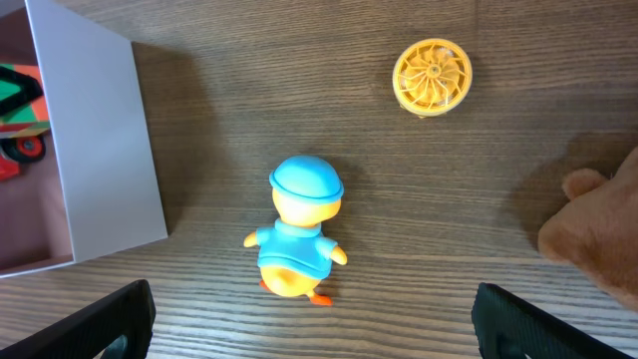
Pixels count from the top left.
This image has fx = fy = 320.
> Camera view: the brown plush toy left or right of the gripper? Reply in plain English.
To grasp the brown plush toy, the jaws have to slide right.
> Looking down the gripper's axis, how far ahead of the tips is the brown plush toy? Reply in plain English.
Projected onto the approach axis, the distance from the fingertips to the brown plush toy comes to 78 mm.
